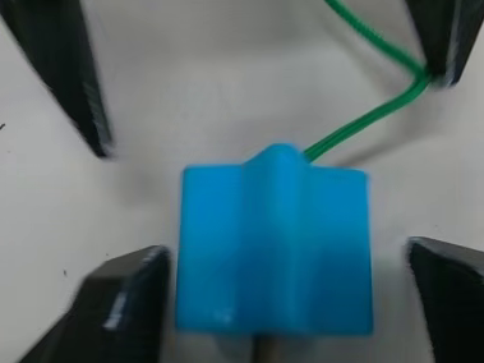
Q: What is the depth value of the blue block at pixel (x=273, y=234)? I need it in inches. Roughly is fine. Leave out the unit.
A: 3
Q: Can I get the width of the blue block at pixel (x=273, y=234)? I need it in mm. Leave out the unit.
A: 35
